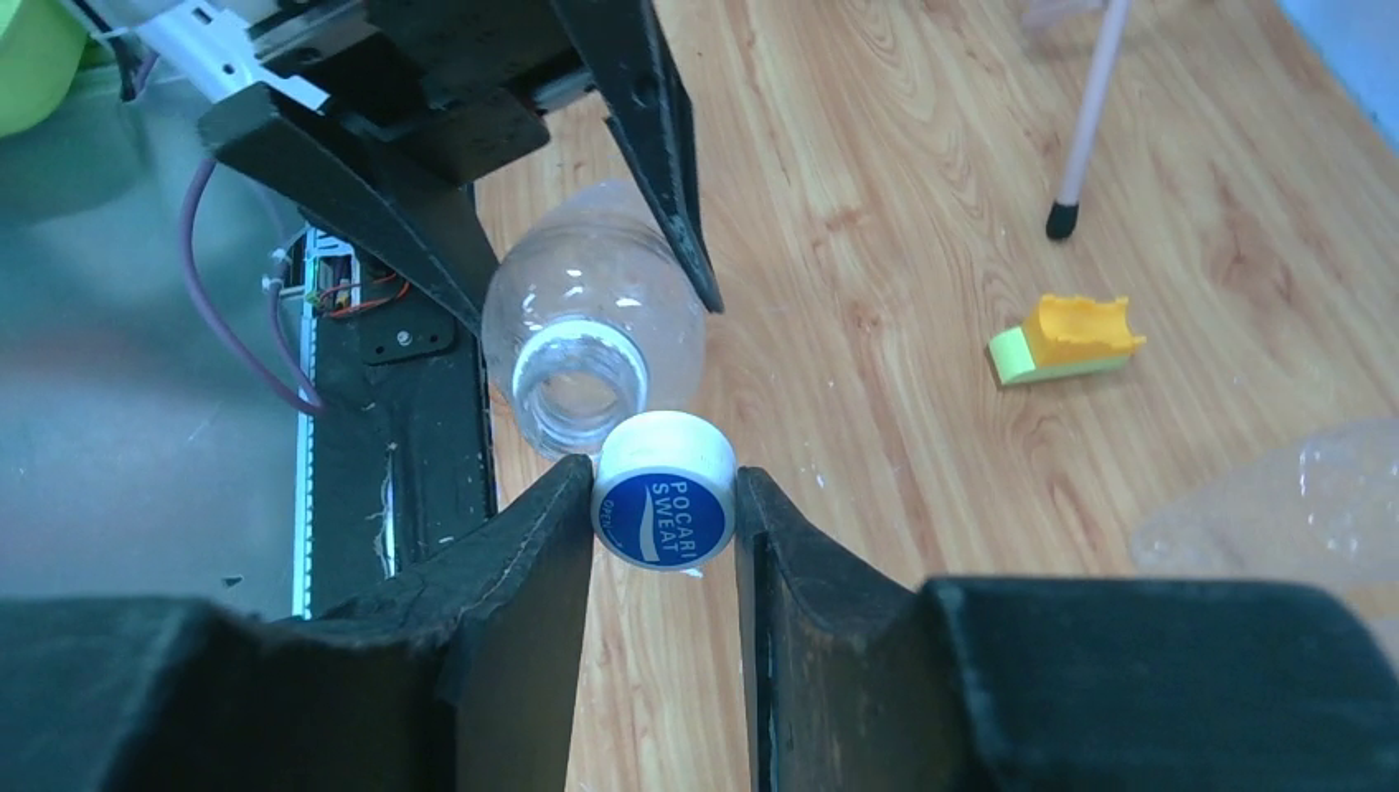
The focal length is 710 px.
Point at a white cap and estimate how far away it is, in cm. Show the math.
Location: (667, 462)
Endpoints: (659, 570), (668, 412)
Apparent span = sqrt((668 - 659)**2 + (570 - 412)**2) = 158 px
Real span ~ 3.1 cm
Depth = focal length * real span / apparent span = 710 * 3.1 / 158 = 13.9 cm
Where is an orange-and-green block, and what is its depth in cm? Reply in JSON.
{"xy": [1076, 339], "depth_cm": 42.7}
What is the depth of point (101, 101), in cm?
65.2
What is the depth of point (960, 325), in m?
0.50
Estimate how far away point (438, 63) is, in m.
0.18
